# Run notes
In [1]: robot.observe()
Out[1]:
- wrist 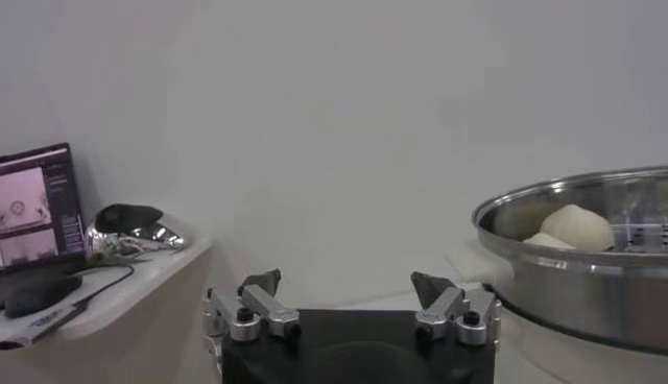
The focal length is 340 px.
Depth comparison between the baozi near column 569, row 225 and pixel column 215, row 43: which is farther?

pixel column 215, row 43

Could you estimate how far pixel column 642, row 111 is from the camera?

approx. 63.4 cm

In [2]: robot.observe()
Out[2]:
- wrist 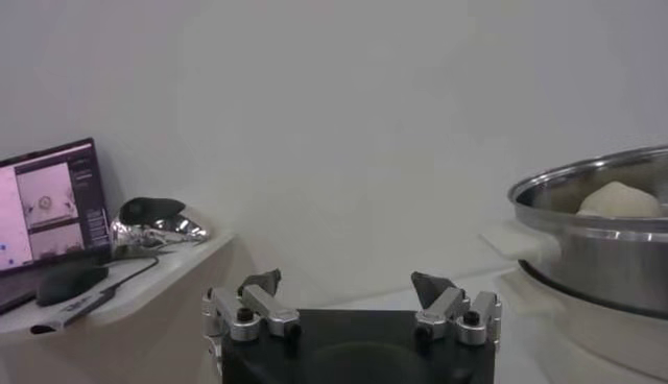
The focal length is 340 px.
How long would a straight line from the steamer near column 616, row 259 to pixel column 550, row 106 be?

approx. 46.9 cm

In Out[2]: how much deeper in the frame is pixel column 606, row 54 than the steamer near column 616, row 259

approx. 35.2 cm

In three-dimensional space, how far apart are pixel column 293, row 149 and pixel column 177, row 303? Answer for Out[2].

approx. 43.7 cm

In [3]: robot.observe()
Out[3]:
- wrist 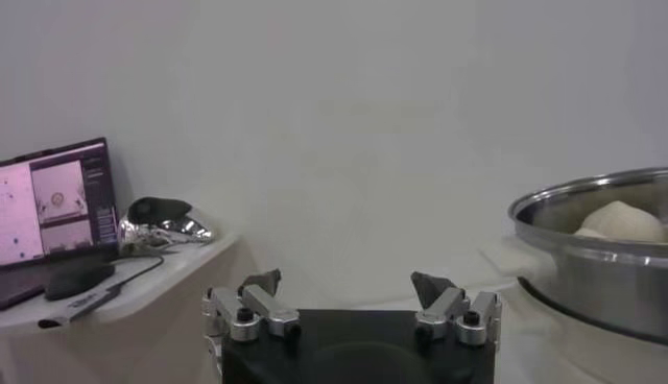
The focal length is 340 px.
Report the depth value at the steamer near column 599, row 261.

approx. 25.5 cm

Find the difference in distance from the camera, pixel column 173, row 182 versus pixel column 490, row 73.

approx. 11.0 cm

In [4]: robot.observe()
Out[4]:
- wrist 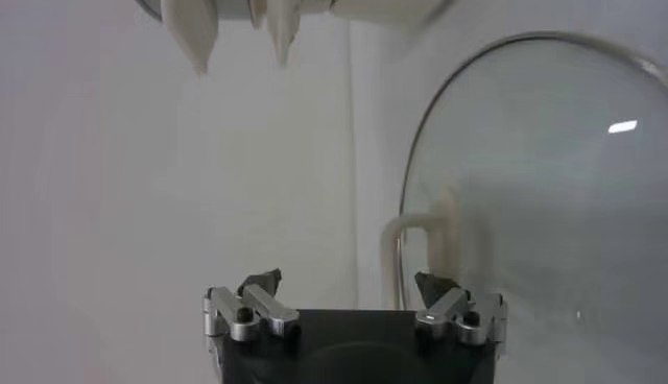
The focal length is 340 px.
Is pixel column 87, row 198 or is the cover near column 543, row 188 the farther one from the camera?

pixel column 87, row 198

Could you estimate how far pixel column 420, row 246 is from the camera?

approx. 32.7 cm

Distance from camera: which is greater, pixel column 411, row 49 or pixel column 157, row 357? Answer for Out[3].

pixel column 157, row 357

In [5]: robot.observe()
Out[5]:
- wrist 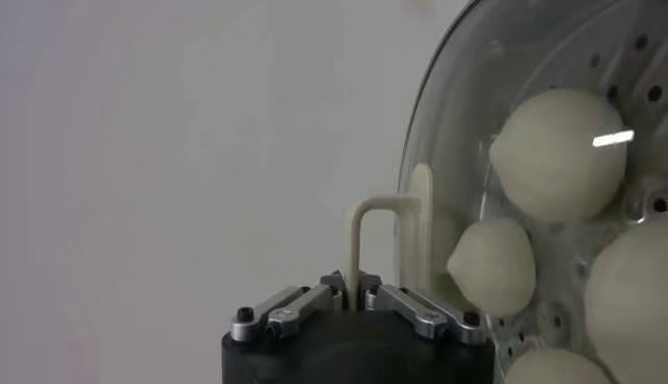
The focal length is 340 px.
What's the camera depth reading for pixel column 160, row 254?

approx. 51.3 cm

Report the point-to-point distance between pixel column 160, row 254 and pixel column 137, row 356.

approx. 15.4 cm

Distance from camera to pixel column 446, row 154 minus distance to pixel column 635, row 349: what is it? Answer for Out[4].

approx. 13.6 cm

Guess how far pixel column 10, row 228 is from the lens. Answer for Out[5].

approx. 50.5 cm

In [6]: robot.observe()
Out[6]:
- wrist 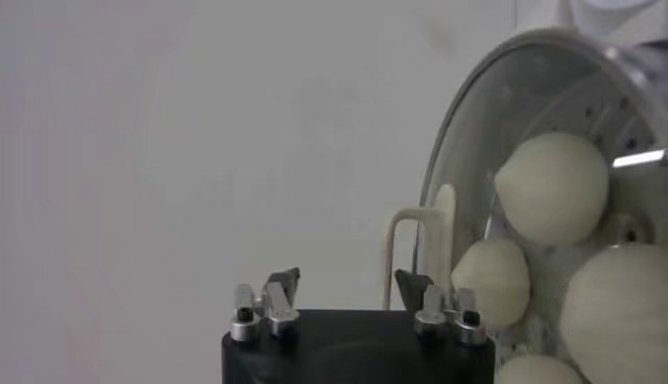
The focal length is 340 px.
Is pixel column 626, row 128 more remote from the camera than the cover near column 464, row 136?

no

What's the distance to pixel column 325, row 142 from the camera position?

approx. 58.5 cm

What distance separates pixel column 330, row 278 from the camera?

approx. 56.1 cm

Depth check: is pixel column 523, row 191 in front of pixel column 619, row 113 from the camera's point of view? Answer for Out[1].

yes

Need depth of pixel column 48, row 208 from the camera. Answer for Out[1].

approx. 71.3 cm

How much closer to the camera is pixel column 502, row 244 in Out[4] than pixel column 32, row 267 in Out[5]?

29.0 cm

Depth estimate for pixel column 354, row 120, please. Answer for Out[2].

approx. 66.5 cm

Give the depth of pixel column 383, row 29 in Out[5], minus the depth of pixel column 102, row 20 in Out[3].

-16.6 cm

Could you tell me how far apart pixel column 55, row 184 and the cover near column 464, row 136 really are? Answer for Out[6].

approx. 63.2 cm

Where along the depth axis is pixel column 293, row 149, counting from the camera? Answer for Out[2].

approx. 68.6 cm

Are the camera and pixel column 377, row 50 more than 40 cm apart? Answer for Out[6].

yes

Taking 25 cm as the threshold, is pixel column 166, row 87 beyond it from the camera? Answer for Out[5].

yes

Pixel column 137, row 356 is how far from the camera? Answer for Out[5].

approx. 50.4 cm

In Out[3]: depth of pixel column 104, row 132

approx. 74.8 cm

